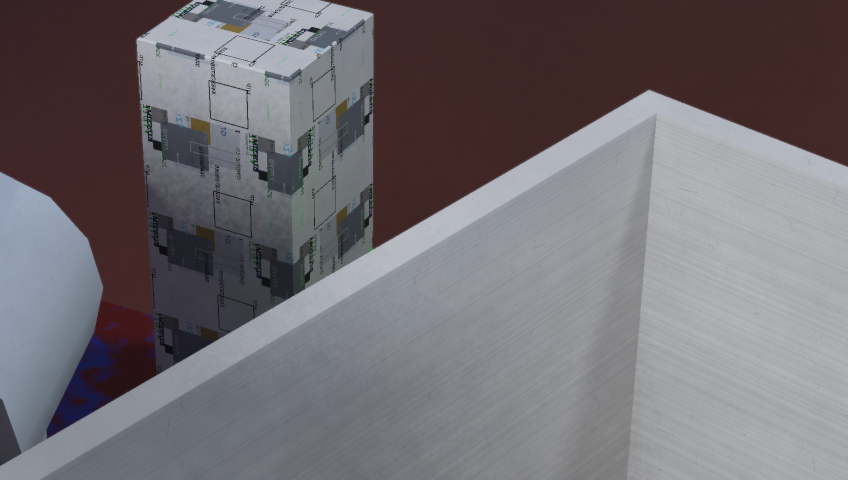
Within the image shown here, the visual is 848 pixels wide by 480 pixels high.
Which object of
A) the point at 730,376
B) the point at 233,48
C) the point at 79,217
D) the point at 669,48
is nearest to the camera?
the point at 730,376

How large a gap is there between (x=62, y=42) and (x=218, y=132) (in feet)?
7.08

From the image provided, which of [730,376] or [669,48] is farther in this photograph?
[669,48]

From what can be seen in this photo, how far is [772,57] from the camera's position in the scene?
9.748 ft

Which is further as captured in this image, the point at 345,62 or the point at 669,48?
the point at 669,48

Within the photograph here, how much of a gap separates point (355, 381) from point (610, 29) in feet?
7.87

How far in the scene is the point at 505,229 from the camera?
0.72 metres

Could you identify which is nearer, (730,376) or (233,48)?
(730,376)

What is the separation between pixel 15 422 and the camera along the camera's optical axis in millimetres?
723

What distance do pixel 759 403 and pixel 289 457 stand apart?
20.6 cm

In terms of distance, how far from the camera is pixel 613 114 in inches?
30.22

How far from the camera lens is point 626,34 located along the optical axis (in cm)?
302.6

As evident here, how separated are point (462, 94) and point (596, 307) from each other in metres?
2.09

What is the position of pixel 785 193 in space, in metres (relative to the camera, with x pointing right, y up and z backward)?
(0.126, 0.016, -0.744)

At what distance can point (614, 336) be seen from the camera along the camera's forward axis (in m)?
0.81

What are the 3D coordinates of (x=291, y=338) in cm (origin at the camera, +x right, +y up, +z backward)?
(-4.0, -3.0, -64.8)

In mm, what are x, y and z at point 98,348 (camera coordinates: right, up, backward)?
(-156, -52, -1023)

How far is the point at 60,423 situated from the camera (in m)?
0.97

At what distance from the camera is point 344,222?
92.2 cm

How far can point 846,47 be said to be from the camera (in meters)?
3.00

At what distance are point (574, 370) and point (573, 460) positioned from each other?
0.143ft

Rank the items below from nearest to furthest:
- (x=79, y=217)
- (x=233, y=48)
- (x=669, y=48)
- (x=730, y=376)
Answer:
(x=730, y=376) < (x=233, y=48) < (x=79, y=217) < (x=669, y=48)

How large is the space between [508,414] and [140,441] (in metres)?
0.19
